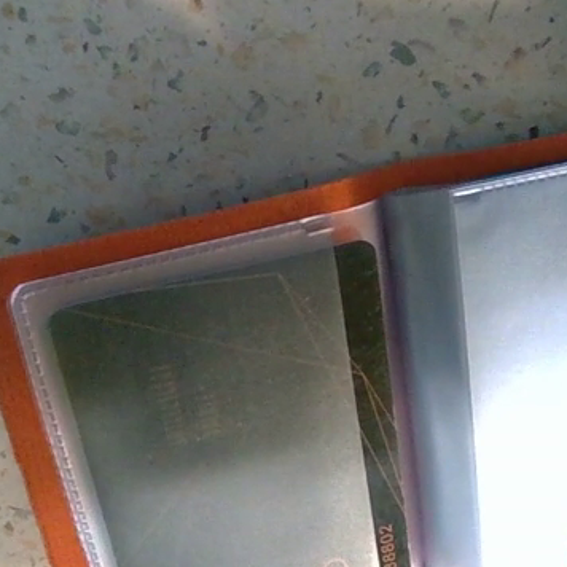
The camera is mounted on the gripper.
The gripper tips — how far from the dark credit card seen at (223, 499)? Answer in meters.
0.019
